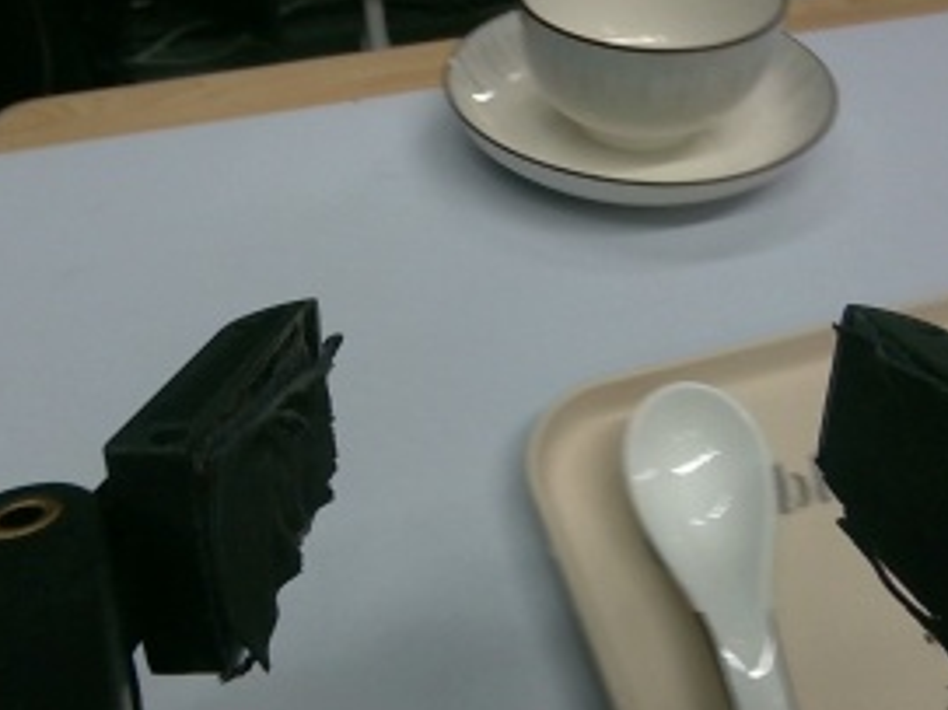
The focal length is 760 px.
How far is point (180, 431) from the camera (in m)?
0.069
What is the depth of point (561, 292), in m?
0.300
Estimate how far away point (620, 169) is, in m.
0.341
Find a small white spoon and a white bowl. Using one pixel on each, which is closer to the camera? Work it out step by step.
Small white spoon: pixel (701, 466), depth ≈ 22.6 cm
White bowl: pixel (652, 19), depth ≈ 37.0 cm
Comparison: 22.6 < 37.0
Closer to the camera: small white spoon
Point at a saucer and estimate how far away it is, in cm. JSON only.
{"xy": [746, 148], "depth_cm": 35.1}
